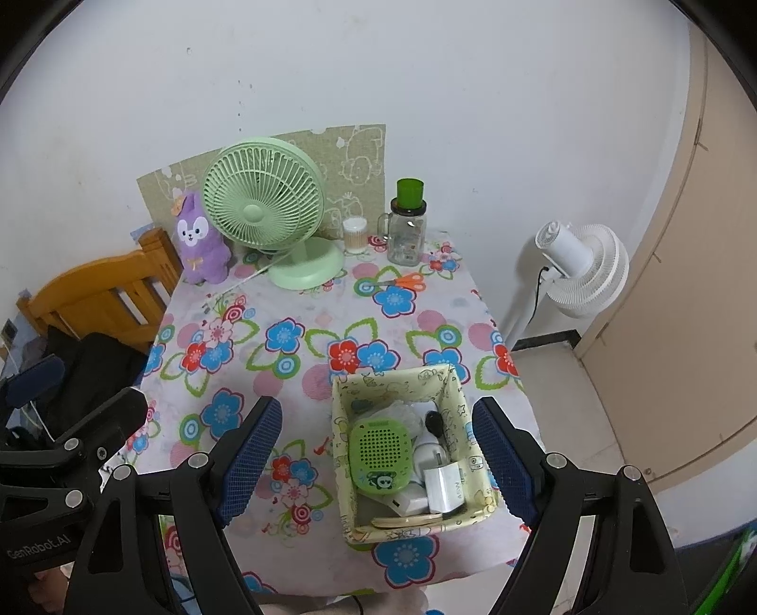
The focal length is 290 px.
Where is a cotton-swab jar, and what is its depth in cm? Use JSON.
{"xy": [355, 234], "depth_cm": 62.4}
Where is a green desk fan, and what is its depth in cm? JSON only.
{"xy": [265, 213], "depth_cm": 40.7}
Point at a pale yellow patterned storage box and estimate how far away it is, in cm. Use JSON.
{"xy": [462, 417], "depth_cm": 31.7}
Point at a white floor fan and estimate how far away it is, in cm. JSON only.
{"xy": [582, 270], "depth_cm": 62.6}
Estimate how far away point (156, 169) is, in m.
0.460
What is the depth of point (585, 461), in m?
0.941
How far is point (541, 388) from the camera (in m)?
1.193
